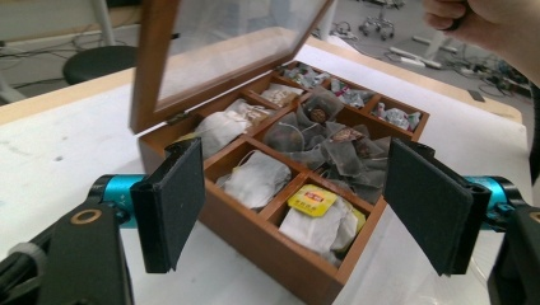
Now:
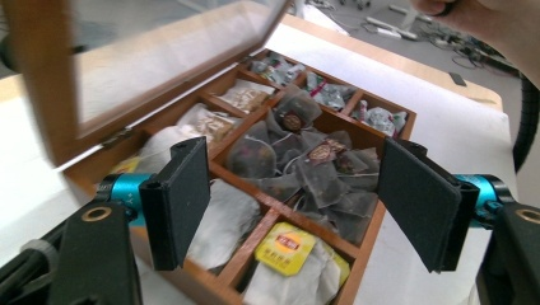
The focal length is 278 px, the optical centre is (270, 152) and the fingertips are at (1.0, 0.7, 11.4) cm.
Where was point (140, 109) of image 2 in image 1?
[197, 97]
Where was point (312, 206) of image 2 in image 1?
[335, 175]
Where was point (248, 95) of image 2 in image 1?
[281, 95]
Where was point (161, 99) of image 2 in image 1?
[212, 92]
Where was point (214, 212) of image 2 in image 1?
[255, 171]
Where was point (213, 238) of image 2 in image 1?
[254, 188]
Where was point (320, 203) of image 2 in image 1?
[342, 172]
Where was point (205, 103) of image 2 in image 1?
[245, 99]
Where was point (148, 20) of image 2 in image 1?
[208, 38]
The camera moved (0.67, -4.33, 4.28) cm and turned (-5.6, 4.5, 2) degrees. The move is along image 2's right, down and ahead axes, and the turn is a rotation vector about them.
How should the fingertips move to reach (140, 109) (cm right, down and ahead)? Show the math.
Match in image 1: (197, 97)
Lens distortion: small
Without the rotation = (197, 97) rotated by (5.6, -4.5, -2) degrees = (168, 69)
Parallax in y = 69 - 109 = -40 px
Pixels from centre = 69 - 152 = -83 px
Depth = (focal length · move down - pixels from centre · move ahead) / parallax = (278 · (-4.33) - (-83) · 4.28) / (-40) = (-1203.74 - (-355.24)) / (-40) = -848.5 / (-40) = 21.2 cm
Right of the camera = (x - centre x) · depth / focal length = (140 - 270) · 21.2 / 278 = -9.9 cm
Down from the camera = (y - centre y) · depth / focal length = (109 - 152) · 21.2 / 278 = -3.3 cm
From the fingertips = (right, down, depth) - fingertips = (-9.9, -3.3, 21.2) - (1.0, 0.7, 11.4) = (-10.9, -4.0, 9.8) cm
Would the fingertips close on that exact spot? no
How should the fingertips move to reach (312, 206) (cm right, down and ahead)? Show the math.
Match in image 1: (335, 175)
Lens distortion: small
Without the rotation = (335, 175) rotated by (5.6, -4.5, -2) degrees = (312, 146)
Parallax in y = 146 - 206 = -60 px
Pixels from centre = 146 - 152 = -6 px
Depth = (focal length · move down - pixels from centre · move ahead) / parallax = (278 · (-4.33) - (-6) · 4.28) / (-60) = (-1203.74 - (-25.68)) / (-60) = -1178.06 / (-60) = 19.6 cm
Right of the camera = (x - centre x) · depth / focal length = (312 - 270) · 19.6 / 278 = 3.0 cm
Down from the camera = (y - centre y) · depth / focal length = (206 - 152) · 19.6 / 278 = 3.8 cm
From the fingertips = (right, down, depth) - fingertips = (3.0, 3.8, 19.6) - (1.0, 0.7, 11.4) = (2.0, 3.1, 8.2) cm
Would the fingertips close on that exact spot? no
